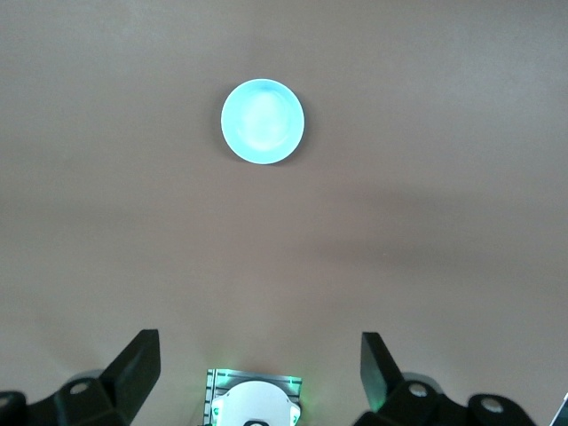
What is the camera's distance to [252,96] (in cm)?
52.0

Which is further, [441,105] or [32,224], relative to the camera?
[32,224]

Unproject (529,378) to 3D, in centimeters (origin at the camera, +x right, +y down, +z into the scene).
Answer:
(50.9, 34.4, 71.2)

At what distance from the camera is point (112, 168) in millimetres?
556

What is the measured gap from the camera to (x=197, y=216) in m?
0.586

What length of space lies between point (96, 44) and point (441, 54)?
20.06 inches

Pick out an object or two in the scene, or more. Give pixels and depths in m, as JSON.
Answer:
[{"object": "blue bowl", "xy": [263, 121], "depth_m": 0.535}]

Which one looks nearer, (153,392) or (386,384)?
(386,384)

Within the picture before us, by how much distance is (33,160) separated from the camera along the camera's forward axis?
55.0 centimetres

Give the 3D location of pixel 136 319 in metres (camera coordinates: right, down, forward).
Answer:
(-0.287, 0.200, 0.652)

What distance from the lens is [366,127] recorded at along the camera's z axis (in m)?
0.542

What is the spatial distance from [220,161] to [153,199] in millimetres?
133

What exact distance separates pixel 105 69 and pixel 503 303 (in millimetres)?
800

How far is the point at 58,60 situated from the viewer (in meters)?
0.503

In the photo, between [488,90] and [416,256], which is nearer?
[488,90]

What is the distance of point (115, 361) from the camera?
12.1 cm

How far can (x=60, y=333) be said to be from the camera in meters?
0.661

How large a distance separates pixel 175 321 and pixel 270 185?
32.6cm
